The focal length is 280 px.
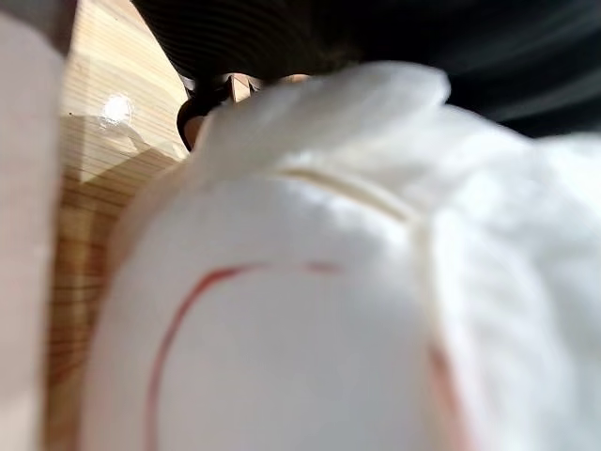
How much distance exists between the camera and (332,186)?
0.054 meters

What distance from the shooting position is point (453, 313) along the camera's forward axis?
0.144 ft

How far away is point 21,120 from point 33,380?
0.197 feet

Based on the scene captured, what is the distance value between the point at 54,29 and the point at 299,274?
8.3 cm

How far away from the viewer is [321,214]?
0.051 m

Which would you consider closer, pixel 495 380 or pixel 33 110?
pixel 495 380

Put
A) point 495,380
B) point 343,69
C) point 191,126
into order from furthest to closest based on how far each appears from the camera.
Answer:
point 191,126 → point 343,69 → point 495,380

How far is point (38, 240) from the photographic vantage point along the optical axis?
0.235 feet

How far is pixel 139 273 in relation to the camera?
64mm

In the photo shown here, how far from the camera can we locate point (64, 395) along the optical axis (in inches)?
2.90

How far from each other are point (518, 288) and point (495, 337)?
11 mm

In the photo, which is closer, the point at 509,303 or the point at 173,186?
the point at 509,303

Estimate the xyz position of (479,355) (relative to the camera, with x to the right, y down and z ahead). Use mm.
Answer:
(25, 18, 42)

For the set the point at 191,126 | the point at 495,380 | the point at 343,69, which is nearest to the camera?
the point at 495,380

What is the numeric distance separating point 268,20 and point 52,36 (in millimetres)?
52

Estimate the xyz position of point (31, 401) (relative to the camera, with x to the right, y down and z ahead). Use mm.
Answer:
(-64, 39, 65)

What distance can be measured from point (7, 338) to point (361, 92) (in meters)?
0.094

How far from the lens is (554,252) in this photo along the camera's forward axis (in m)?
0.051

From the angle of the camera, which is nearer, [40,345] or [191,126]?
[40,345]

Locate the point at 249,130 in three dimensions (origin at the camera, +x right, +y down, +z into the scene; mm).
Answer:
(-14, -26, 70)

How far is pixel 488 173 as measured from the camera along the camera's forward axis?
5.5 centimetres

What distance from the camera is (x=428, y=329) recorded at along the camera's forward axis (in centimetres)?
4.2

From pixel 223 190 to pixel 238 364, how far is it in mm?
33
